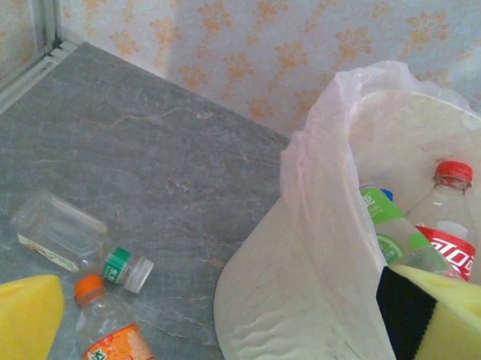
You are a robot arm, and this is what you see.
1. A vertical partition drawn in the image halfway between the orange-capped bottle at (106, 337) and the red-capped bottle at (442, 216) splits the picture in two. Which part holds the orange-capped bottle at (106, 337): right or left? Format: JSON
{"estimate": "left"}
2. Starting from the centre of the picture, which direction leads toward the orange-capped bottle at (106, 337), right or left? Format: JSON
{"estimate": "left"}
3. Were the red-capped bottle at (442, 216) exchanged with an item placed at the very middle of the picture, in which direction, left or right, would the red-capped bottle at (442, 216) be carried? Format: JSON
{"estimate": "left"}
